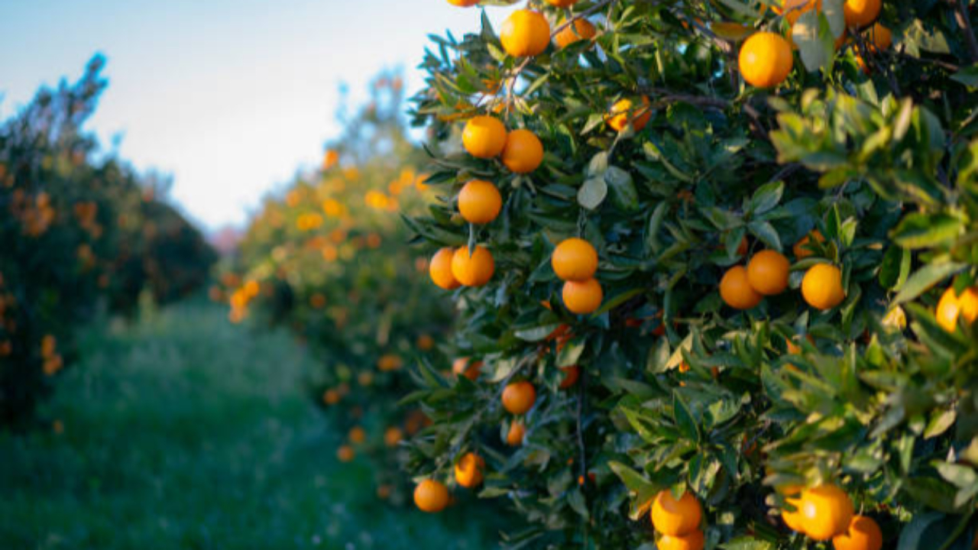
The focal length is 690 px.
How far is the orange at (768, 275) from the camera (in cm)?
125.2
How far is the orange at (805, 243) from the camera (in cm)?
128.8
